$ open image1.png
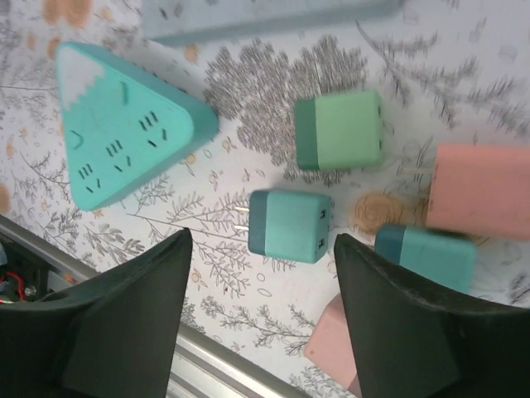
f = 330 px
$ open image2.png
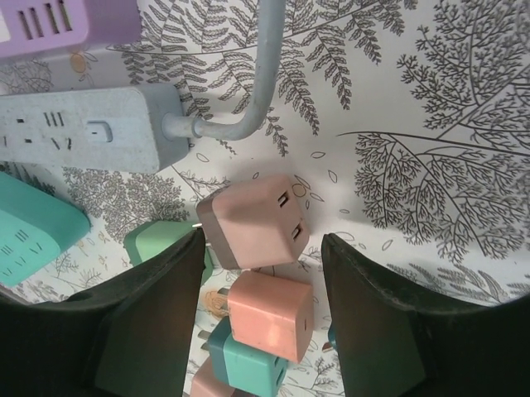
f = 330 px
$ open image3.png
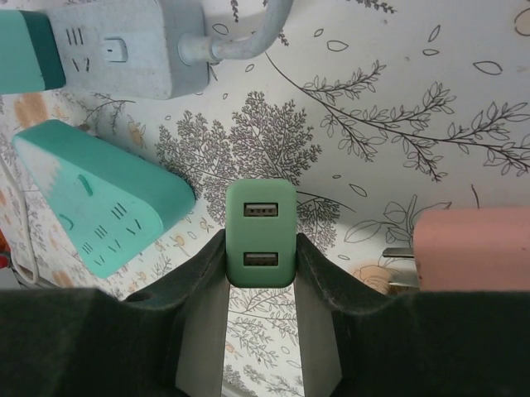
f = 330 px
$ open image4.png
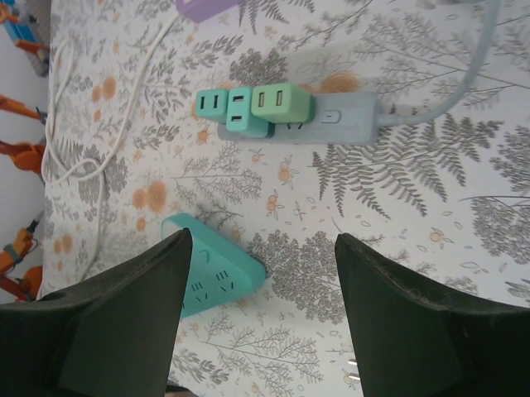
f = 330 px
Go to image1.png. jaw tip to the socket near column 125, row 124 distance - 15.4 centimeters
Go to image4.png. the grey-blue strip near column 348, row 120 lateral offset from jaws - right by 7.2 centimeters
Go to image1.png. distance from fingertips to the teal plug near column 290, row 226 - 4.6 centimeters
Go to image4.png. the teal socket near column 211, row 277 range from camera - 35.9 centimeters
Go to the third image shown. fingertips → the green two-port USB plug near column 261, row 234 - 3.2 centimeters
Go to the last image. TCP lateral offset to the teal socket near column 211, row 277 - left by 5.9 centimeters
